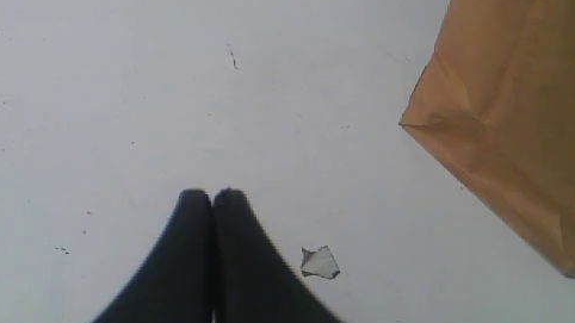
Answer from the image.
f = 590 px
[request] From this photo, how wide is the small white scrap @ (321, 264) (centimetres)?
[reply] 1.9 centimetres
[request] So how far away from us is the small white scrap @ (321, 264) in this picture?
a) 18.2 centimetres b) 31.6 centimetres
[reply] b) 31.6 centimetres
